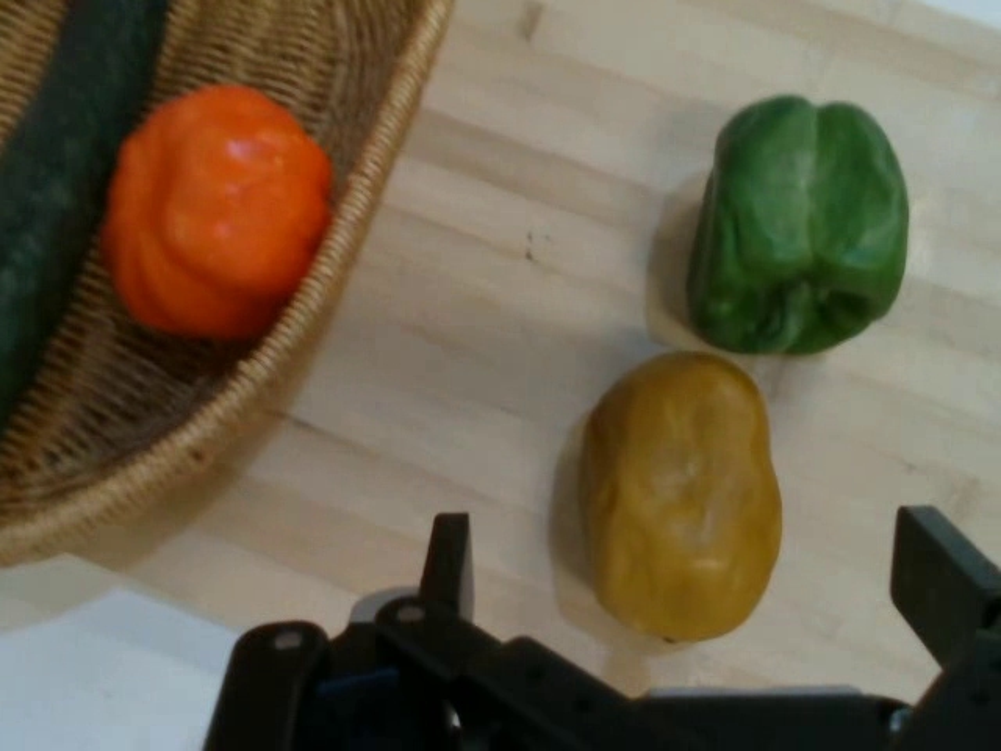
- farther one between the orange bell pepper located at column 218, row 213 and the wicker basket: The wicker basket
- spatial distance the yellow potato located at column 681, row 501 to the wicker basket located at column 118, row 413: 19.4 centimetres
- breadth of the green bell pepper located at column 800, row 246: 6.5 centimetres
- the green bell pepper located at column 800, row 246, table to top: 6.2 centimetres
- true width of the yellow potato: 5.9 centimetres
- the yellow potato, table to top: 5.2 centimetres
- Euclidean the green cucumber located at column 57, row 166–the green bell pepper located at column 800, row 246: 23.6 centimetres
